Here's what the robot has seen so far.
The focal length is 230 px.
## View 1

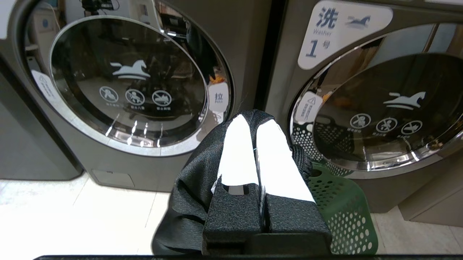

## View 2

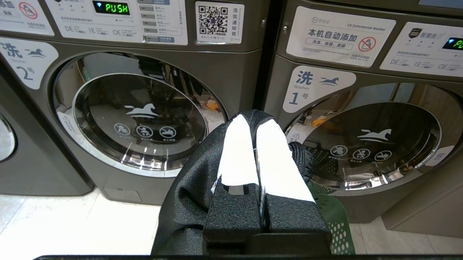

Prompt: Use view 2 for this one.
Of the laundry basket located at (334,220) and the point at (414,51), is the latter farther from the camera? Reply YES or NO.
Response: NO

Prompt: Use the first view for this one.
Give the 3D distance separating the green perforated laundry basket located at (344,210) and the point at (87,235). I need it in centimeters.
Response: Around 99 cm, point to point.

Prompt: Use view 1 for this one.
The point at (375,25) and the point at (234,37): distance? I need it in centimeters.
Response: It's about 28 cm.

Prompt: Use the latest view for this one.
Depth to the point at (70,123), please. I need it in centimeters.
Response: That's 74 cm.

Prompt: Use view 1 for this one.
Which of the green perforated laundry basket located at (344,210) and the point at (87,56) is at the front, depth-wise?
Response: The point at (87,56) is nearer.

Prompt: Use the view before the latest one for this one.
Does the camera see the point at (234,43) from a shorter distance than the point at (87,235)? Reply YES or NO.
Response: YES

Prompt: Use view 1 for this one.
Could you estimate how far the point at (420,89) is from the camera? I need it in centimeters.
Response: It's roughly 57 cm from the lens.

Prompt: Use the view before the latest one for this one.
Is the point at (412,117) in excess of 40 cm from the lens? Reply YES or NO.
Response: YES

